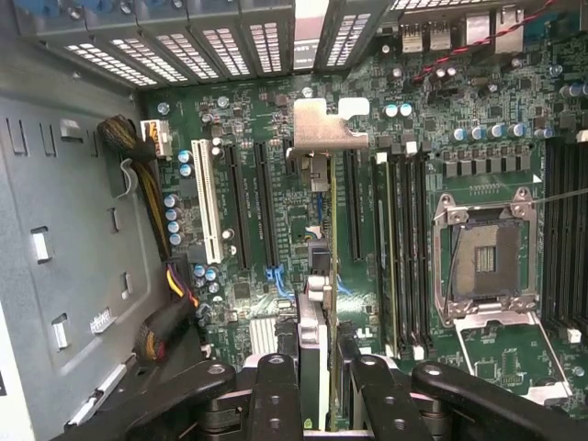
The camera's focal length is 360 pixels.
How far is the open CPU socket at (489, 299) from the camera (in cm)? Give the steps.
Physical span ≈ 7.6 cm
Opposite edges: (437, 309), (536, 291)
Apparent span = √((536 - 437)² + (309 - 291)²) = 101 px
Distance = focal length × physical span / apparent span = 360 × 7.6 / 101 = 27.1 cm
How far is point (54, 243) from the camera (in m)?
0.152
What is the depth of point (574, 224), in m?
0.260
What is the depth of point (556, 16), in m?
0.228
